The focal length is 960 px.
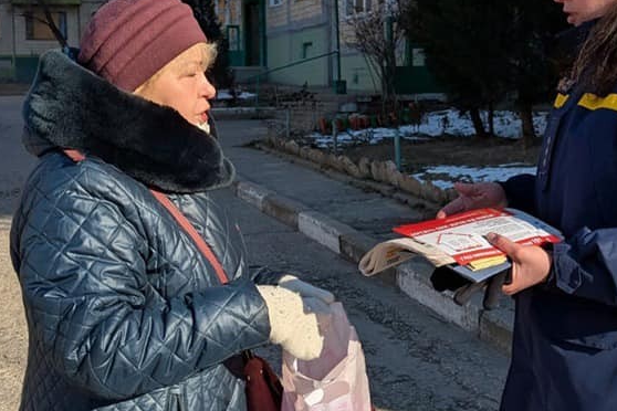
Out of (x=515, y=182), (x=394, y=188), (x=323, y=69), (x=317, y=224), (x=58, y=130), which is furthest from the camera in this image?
(x=323, y=69)

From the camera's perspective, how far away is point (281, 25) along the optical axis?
106ft

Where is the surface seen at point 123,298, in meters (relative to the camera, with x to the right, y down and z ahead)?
(-0.35, 0.17, 1.83)

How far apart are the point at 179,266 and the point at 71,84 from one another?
16.6 inches

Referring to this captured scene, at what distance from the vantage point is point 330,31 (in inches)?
1073

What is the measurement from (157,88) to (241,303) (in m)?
0.52

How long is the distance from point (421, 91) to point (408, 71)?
21.9 inches

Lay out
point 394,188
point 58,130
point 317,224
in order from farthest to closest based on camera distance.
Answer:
point 394,188 → point 317,224 → point 58,130

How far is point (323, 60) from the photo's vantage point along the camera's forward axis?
2739 centimetres

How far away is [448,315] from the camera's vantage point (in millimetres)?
6361

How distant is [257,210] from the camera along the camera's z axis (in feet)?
36.8

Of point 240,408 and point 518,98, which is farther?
point 518,98

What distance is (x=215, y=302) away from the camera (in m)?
1.85

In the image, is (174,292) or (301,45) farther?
(301,45)

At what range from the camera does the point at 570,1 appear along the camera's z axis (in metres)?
2.05

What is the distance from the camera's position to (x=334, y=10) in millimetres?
26647

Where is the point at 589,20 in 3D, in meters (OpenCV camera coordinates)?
(0.61, -0.40, 2.05)

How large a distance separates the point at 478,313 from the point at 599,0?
4.15 metres

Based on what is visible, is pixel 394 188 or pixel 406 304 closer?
pixel 406 304

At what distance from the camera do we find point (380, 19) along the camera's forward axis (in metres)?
17.0

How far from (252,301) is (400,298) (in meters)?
5.21

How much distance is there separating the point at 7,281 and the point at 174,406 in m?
6.11

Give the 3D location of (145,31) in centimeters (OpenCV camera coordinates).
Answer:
(-34, -36, 200)
